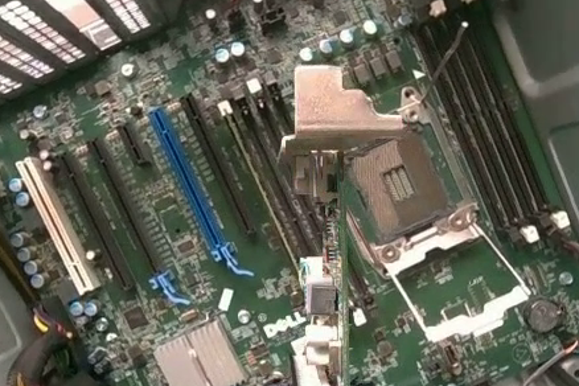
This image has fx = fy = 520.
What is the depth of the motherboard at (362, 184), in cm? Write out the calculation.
True span ≈ 31.3 cm
Edge pixels: (52, 297), (531, 124)
Span in pixels = sqrt((531 - 52)^2 + (297 - 124)^2) = 509 px
Distance = focal length * true span / span in pixels = 520 * 31.3 / 509 = 32.0 cm
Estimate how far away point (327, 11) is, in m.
0.310
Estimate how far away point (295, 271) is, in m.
0.322
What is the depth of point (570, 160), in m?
0.302
